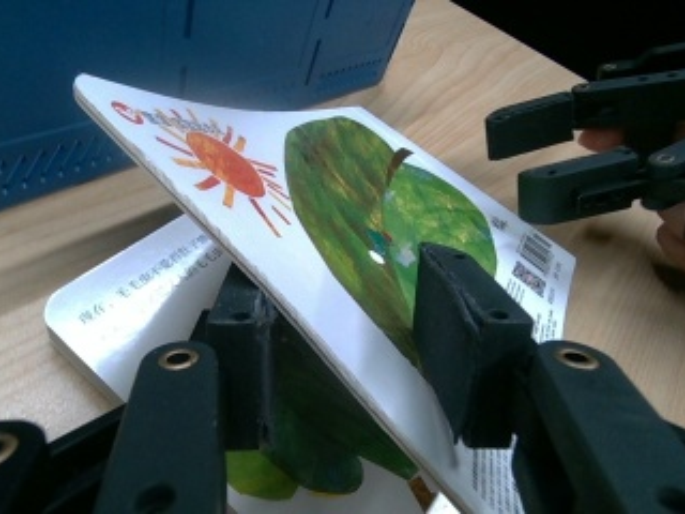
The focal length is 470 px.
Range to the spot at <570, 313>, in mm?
223mm.
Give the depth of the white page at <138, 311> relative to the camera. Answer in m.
0.137m.
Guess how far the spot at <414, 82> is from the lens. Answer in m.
0.336m.
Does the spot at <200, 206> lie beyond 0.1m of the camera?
Nope.
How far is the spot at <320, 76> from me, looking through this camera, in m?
0.252m.
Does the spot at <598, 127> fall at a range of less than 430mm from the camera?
Yep.
